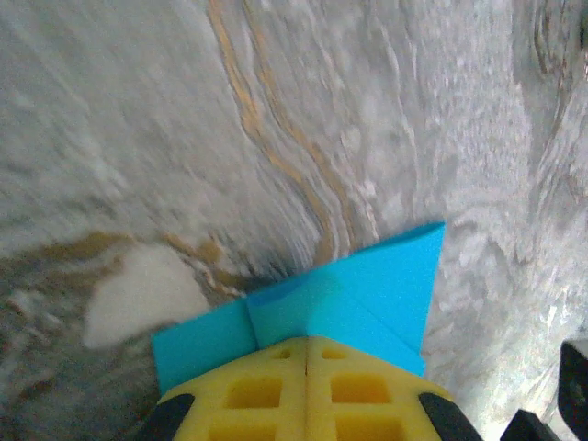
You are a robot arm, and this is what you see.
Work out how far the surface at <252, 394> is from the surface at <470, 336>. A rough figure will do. About 152 mm
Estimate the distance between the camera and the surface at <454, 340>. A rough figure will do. About 169 mm
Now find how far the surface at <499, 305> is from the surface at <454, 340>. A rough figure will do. About 51 mm
